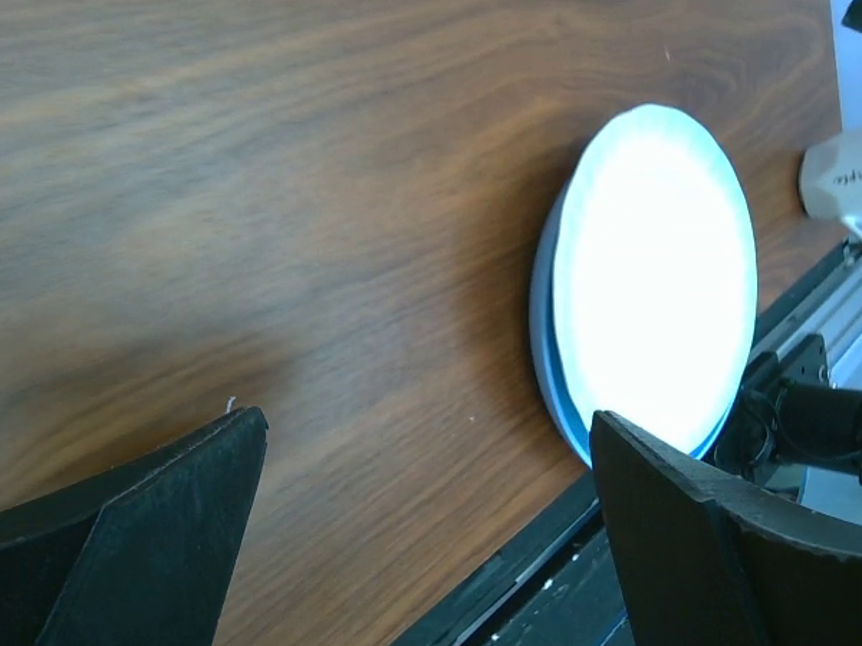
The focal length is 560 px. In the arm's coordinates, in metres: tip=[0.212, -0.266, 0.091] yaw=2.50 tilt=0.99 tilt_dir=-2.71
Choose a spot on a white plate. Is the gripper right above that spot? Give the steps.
White plate: pixel (654, 261)
Going straight down, the gripper lands at: (307, 391)
Error right in the image ≈ 0.196 m
Error up in the image ≈ 0.062 m
Image right, in the arm's axes = (cos(yaw), sin(yaw)) = (cos(2.50), sin(2.50)) = (-0.801, 0.598)
Image up, in the arm's axes = (-sin(yaw), cos(yaw)) = (-0.598, -0.801)
Move = error right × image right + error up × image up = 0.196 × (-0.801, 0.598) + 0.062 × (-0.598, -0.801) = (-0.194, 0.068) m
Goal = tip + move = (0.212, -0.266) + (-0.194, 0.068) = (0.018, -0.198) m
Distance to move = √((-0.194)² + 0.068²) = 0.206 m
Lined up (within 0.02 m)? 0.206 ≥ 0.02, so no
